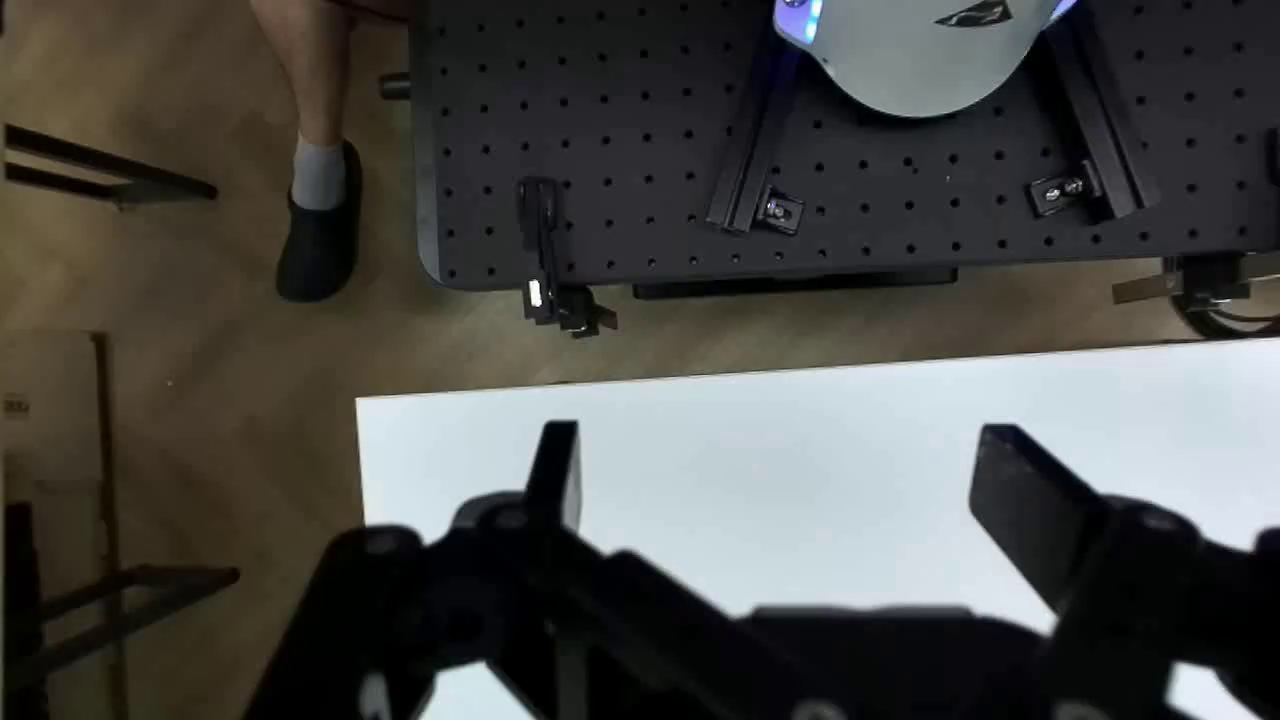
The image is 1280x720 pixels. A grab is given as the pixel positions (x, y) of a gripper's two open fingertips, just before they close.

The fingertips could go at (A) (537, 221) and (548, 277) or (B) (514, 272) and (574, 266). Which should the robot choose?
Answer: B

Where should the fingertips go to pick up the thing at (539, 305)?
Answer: [[515, 251], [570, 247]]

